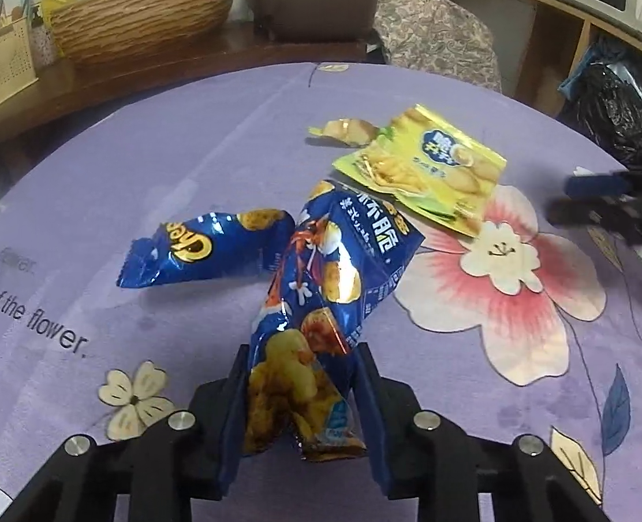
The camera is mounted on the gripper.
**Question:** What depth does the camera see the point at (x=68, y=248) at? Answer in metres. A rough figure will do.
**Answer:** 0.18

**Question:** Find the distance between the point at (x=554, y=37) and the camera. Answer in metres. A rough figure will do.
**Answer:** 0.75

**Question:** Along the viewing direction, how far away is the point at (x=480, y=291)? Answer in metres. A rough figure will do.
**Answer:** 0.19

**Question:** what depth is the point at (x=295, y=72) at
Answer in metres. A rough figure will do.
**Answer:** 0.40

